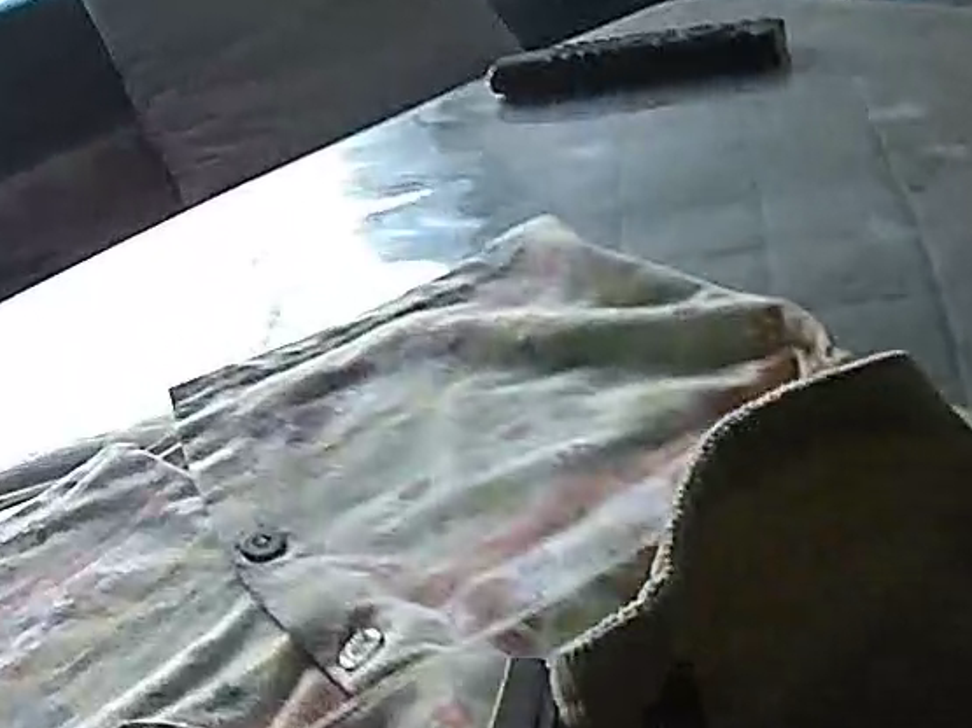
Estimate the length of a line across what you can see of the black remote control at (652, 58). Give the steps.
Actual size ≈ 16.8 cm
Edge pixels: (489, 81), (786, 41)
Size in the image = √((786 − 489)² + (81 − 41)²) = 300 px
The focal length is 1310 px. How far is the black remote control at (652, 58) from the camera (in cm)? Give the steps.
Depth = focal length × actual size / size in the image = 1310 × 16.8 / 300 = 73.4 cm
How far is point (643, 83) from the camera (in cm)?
69.1
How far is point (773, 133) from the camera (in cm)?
58.0
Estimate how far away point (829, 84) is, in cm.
63.1
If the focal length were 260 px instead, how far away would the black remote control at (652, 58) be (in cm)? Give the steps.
Depth = focal length × actual size / size in the image = 260 × 16.8 / 300 = 14.6 cm
